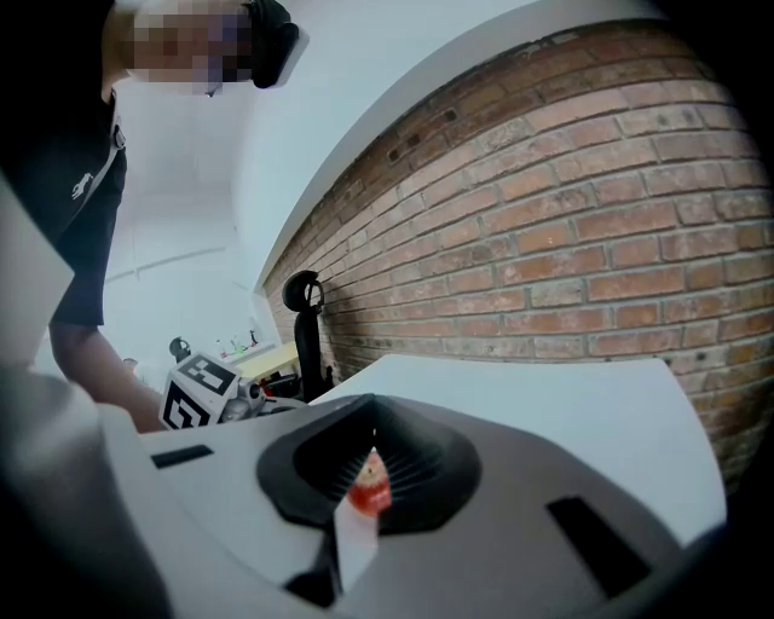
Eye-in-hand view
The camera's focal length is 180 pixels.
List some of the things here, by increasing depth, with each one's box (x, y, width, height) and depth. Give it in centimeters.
1. black office chair: [283, 271, 50, 132], 66.5 cm
2. light yellow desk: [235, 342, 64, 39], 98.4 cm

